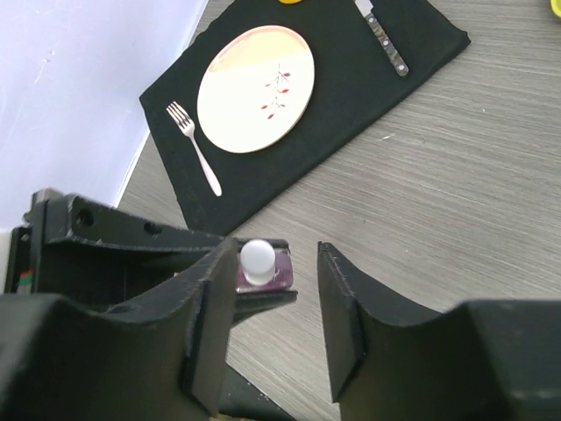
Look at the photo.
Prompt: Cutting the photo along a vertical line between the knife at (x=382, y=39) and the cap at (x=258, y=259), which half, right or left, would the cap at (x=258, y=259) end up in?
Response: left

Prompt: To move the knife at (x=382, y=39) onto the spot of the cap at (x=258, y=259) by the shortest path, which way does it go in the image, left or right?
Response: left

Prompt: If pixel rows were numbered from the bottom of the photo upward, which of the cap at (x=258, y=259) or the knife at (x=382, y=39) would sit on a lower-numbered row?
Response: the cap

